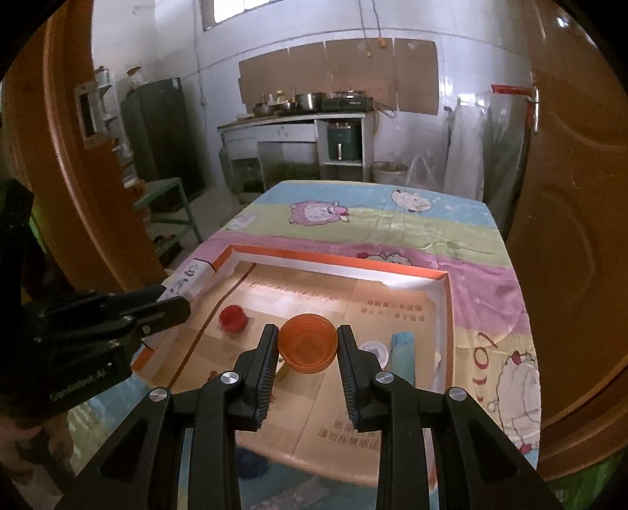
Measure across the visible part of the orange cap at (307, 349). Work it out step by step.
True span ≈ 3.1 cm
Edge pixels: (307, 313), (307, 374)
Span in pixels = 374 − 313 = 61 px
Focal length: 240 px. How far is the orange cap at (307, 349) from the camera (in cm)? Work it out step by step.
Distance from the camera = focal length × true span ÷ span in pixels = 240 × 3.1 ÷ 61 = 12.2 cm
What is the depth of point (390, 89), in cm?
144.1
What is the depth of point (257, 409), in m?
0.070
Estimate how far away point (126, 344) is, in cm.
8.6
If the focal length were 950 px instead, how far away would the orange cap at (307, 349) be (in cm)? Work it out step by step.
Distance from the camera = focal length × true span ÷ span in pixels = 950 × 3.1 ÷ 61 = 48.3 cm
